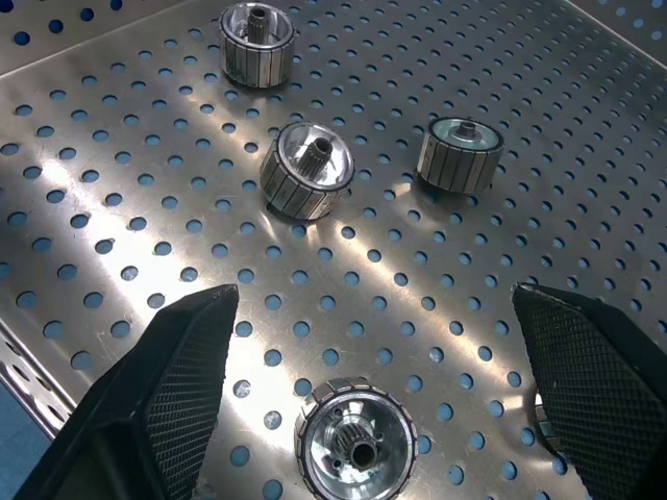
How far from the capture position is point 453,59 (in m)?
0.280

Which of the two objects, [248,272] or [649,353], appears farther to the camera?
[248,272]

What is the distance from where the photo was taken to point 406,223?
0.207m

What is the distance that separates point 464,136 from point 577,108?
5.74 inches

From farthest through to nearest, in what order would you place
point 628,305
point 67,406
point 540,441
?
point 628,305 > point 540,441 > point 67,406

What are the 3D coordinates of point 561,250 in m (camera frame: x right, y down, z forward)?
(0.129, 0.000, 0.226)

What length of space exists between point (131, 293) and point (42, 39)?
0.453 ft

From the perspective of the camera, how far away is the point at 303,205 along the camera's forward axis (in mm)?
183

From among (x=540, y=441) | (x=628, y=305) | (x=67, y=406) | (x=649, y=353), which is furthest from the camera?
(x=628, y=305)

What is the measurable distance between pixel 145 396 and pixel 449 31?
0.318 metres

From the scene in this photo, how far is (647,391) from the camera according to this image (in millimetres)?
61

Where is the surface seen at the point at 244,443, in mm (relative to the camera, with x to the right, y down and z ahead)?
(-30, 69, 147)

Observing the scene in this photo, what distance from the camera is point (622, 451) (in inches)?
2.59

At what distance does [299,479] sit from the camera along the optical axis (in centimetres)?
14.5

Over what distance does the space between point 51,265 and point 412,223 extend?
0.526 feet

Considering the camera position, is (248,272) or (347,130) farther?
(347,130)

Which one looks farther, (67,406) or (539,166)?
(539,166)

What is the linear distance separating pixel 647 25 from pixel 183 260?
15.87 inches

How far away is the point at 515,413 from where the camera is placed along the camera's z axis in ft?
0.585

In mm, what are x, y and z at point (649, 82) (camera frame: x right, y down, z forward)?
(255, -134, 322)

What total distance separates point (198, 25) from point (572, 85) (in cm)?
26.8

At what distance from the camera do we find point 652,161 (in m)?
0.281

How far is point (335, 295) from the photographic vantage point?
181 mm
